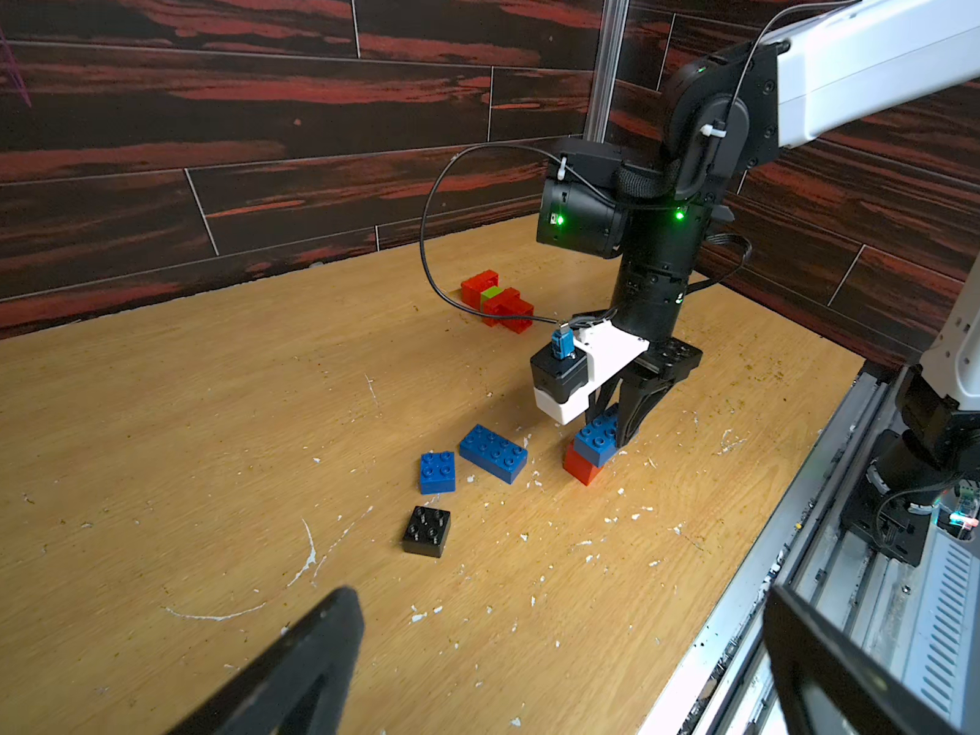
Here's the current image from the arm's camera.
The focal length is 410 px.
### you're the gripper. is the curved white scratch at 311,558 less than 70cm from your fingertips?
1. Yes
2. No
1

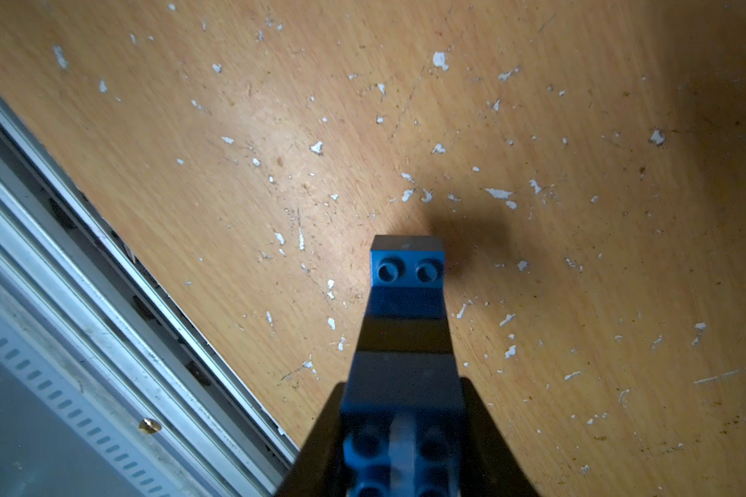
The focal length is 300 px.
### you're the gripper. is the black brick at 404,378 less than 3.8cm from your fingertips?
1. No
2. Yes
2

